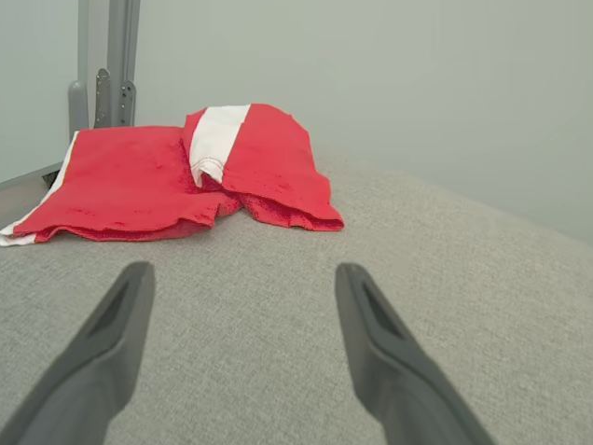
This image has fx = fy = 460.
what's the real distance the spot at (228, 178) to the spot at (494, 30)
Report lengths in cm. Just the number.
56.3
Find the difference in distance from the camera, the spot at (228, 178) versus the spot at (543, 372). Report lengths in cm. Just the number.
7.3
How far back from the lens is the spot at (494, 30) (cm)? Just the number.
73.2
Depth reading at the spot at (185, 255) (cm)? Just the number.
30.5
